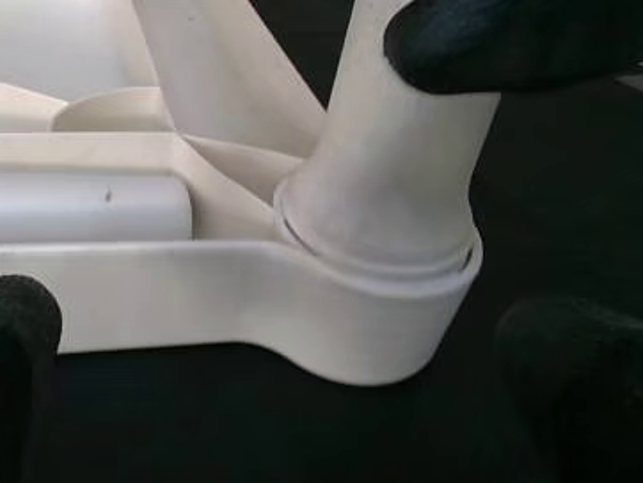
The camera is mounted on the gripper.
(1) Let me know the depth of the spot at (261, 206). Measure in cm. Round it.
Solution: 20 cm
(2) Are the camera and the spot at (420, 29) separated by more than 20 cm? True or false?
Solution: false
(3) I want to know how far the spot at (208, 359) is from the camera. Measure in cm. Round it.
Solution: 21 cm
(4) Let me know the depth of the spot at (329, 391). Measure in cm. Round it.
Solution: 21 cm
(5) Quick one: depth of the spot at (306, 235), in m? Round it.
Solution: 0.19 m
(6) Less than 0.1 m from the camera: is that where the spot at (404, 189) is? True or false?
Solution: false
